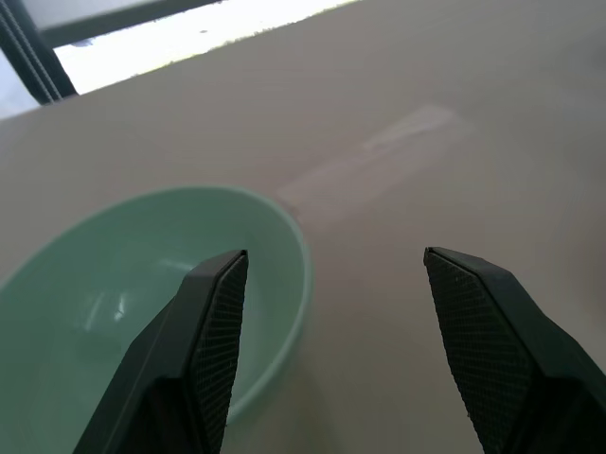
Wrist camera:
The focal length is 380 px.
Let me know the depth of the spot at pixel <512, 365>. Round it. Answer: 6 centimeters
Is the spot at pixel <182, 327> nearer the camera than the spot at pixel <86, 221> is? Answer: Yes
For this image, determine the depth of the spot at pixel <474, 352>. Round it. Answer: 8 centimeters
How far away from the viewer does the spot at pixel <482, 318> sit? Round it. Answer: 7 centimeters
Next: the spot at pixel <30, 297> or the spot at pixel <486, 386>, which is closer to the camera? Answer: The spot at pixel <486, 386>
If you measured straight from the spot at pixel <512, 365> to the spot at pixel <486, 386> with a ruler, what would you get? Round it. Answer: 1 centimeter
